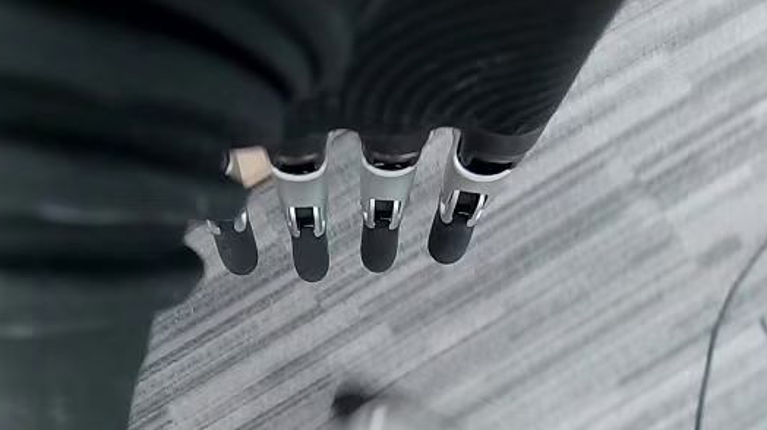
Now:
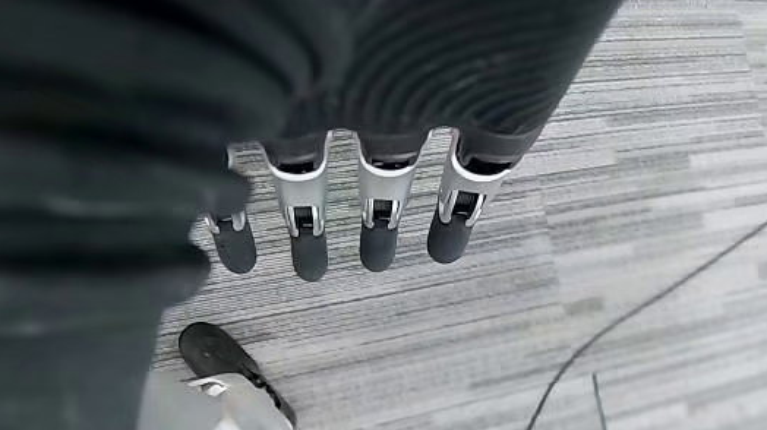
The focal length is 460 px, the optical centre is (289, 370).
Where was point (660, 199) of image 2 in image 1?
[762, 104]
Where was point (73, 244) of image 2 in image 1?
on the gripper
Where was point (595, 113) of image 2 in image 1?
[648, 47]
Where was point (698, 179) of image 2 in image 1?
out of view
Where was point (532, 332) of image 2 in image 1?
[669, 302]
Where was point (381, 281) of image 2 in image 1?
[478, 310]
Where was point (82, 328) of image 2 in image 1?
on the gripper
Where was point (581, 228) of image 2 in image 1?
[683, 171]
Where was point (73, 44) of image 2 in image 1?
on the gripper
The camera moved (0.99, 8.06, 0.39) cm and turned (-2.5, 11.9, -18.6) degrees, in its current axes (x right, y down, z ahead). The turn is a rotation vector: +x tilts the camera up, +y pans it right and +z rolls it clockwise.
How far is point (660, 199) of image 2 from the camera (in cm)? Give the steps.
In image 1: (762, 104)
Lens distortion: too large to triangulate
Estimated depth ≈ 72.1 cm
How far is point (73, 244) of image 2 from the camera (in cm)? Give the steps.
In image 1: it moves with the camera, so can't triangulate
Estimated depth ≈ 5.3 cm
